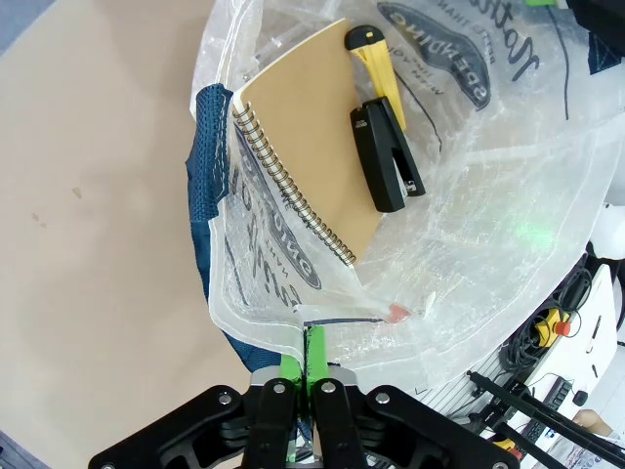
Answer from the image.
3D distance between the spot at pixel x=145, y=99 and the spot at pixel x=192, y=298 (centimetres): 21.9
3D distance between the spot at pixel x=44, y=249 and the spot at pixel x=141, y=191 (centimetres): 13.1
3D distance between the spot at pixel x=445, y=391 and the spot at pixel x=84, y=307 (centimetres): 76.0
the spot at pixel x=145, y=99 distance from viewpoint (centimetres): 30.5
